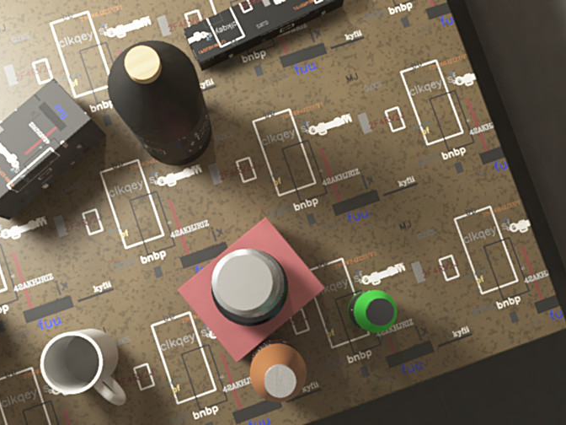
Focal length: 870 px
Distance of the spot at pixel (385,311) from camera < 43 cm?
no

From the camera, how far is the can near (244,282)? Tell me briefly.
70.5 cm or so.

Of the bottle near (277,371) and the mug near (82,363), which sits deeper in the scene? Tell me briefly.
Probably the mug.

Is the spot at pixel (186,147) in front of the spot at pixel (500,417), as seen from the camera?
yes

